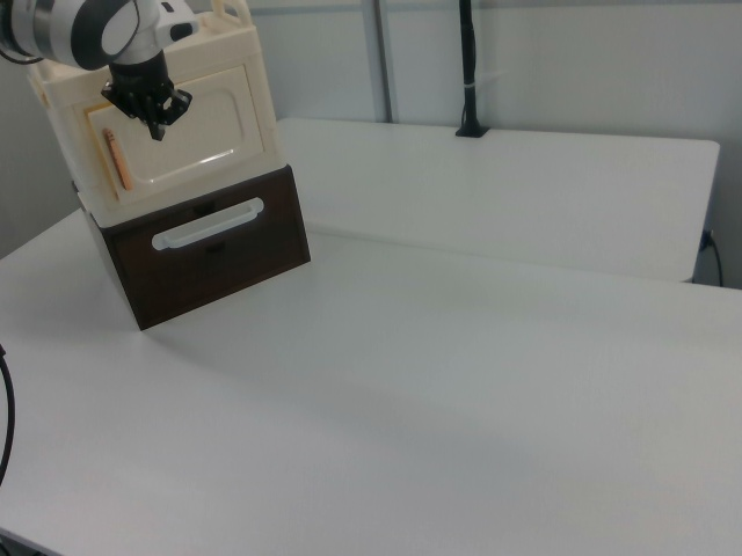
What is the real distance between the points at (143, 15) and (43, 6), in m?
0.136
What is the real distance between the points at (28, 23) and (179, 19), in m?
0.206
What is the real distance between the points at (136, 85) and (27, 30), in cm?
18.9
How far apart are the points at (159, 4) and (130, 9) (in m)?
0.125
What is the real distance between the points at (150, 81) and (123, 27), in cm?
14.5
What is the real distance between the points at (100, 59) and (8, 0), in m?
0.107
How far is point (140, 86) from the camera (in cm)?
95.4
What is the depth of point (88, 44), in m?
0.777
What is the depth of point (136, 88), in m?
0.956
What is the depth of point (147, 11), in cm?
87.6
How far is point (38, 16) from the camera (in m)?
0.762
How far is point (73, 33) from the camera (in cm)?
76.3
